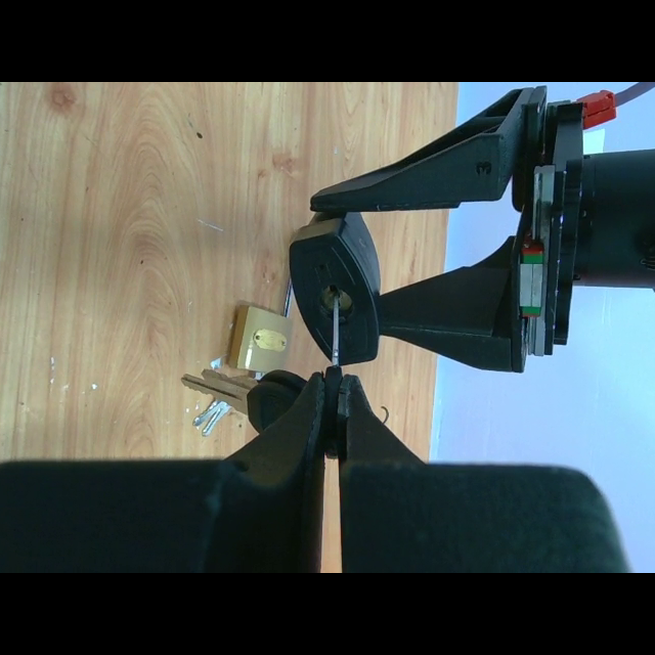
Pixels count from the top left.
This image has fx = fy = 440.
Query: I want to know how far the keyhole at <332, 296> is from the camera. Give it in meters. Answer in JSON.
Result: {"value_m": 0.177}
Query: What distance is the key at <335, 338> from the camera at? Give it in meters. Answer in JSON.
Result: {"value_m": 0.172}
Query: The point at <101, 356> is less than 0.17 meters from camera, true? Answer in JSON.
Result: {"value": false}
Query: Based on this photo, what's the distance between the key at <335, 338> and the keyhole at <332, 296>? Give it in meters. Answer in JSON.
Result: {"value_m": 0.017}
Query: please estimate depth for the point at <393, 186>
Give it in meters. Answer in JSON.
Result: {"value_m": 0.164}
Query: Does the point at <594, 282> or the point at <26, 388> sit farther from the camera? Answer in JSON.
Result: {"value": "point at <26, 388>"}
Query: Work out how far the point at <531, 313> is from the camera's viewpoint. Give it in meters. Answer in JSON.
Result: {"value_m": 0.170}
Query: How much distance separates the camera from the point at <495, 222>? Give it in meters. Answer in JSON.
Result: {"value_m": 0.688}
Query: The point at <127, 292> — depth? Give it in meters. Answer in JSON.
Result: {"value_m": 0.252}
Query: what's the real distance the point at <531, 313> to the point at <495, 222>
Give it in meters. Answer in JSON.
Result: {"value_m": 0.575}
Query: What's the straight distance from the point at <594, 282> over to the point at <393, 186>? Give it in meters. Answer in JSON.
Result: {"value_m": 0.095}
